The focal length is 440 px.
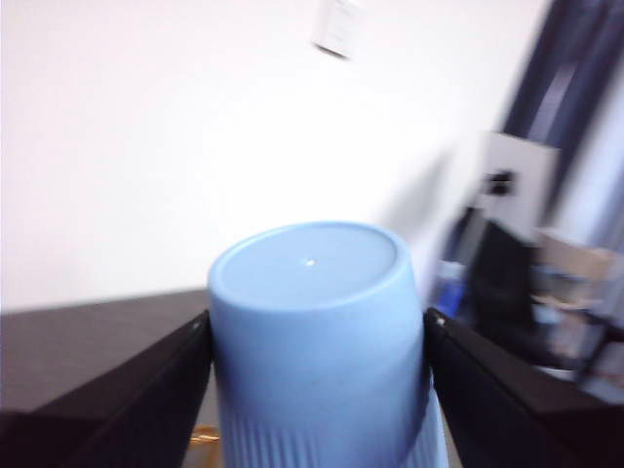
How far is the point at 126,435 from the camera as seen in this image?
0.271 feet

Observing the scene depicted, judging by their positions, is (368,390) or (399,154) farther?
(399,154)

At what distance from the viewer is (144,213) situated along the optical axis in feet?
2.273

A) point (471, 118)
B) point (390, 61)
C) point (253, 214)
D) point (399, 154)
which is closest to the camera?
point (253, 214)

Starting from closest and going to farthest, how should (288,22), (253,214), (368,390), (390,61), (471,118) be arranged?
(368,390)
(288,22)
(253,214)
(390,61)
(471,118)

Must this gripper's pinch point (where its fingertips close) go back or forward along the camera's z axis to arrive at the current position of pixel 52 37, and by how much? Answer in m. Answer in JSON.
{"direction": "forward", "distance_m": 0.389}

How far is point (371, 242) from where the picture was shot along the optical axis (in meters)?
0.123

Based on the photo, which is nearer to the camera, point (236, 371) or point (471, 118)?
point (236, 371)

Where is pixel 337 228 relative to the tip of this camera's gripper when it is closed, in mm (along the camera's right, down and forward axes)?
(6, -29, 2)

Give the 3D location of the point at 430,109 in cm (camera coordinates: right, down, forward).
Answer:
(26.9, -30.2, 107.3)

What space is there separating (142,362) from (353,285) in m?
0.050

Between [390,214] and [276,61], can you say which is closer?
[276,61]

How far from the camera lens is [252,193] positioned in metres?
0.811

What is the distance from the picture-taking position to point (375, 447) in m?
0.105

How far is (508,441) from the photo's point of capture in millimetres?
86

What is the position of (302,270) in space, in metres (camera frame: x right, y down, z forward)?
(-0.004, 0.009, 0.113)

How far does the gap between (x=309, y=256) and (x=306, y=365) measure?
0.031 m

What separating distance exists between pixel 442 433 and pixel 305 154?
30.35 inches

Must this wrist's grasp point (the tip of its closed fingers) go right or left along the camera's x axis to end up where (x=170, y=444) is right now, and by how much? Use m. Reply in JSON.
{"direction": "left", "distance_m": 0.034}

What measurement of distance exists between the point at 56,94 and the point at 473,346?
0.607 m

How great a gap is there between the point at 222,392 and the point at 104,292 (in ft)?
2.220

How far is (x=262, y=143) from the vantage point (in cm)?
78.4

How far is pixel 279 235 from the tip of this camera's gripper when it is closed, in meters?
0.029

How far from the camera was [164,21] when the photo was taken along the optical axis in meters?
0.600

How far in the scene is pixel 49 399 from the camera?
52.8cm

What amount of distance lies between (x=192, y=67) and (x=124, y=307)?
0.401 meters

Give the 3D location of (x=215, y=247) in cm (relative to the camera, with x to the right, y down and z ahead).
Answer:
(-18.9, 2.3, 80.9)
